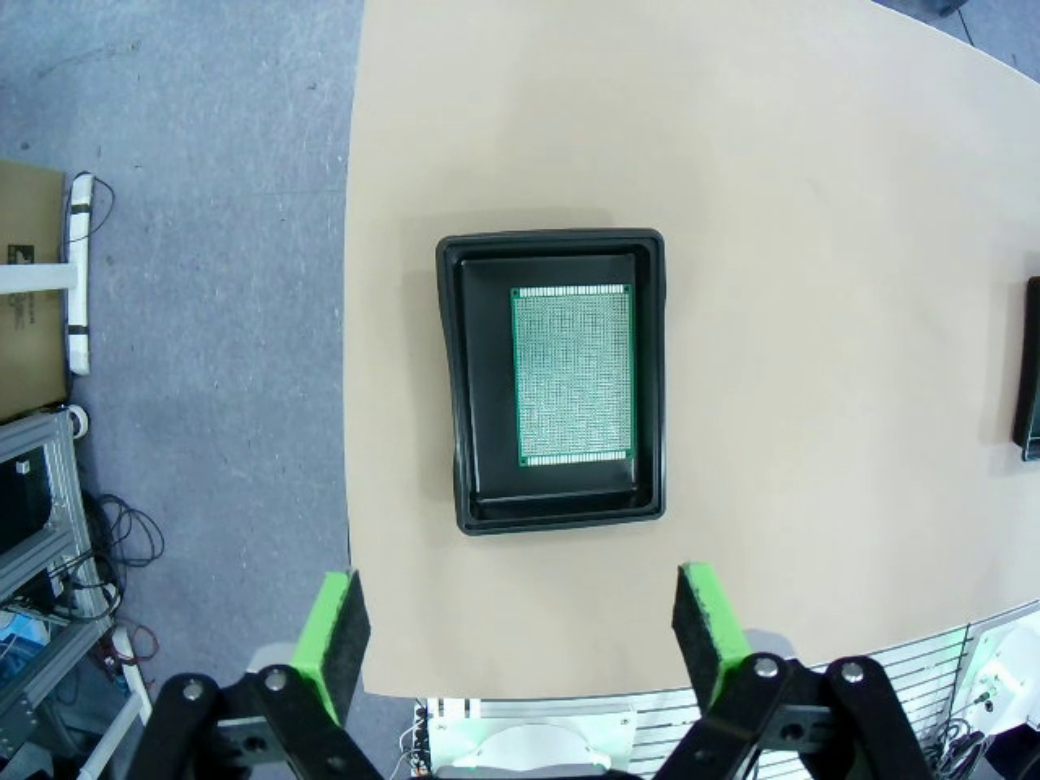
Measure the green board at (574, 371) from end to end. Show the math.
Physical size: about 12.0 cm
Endpoints: (571, 286), (578, 463)
Apparent size = sqrt((578 - 571)^2 + (463 - 286)^2) = 177 px
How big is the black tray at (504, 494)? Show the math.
Physical size: about 18.9 cm
Endpoints: (548, 231), (568, 526)
Apparent size = sqrt((568 - 548)^2 + (526 - 231)^2) = 296 px
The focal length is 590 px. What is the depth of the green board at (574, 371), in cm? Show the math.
Distance from the camera = focal length * physical size / apparent size = 590 * 12.0 / 177 = 40.0 cm
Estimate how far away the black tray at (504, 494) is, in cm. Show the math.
Distance from the camera = focal length * physical size / apparent size = 590 * 18.9 / 296 = 37.7 cm
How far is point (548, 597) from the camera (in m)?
0.42
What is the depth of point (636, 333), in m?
0.38
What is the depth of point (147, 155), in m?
1.10
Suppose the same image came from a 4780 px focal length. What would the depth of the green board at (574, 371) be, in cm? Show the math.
Distance from the camera = focal length * physical size / apparent size = 4780 * 12.0 / 177 = 324.1 cm
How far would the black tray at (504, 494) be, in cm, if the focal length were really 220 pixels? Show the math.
Distance from the camera = focal length * physical size / apparent size = 220 * 18.9 / 296 = 14.0 cm
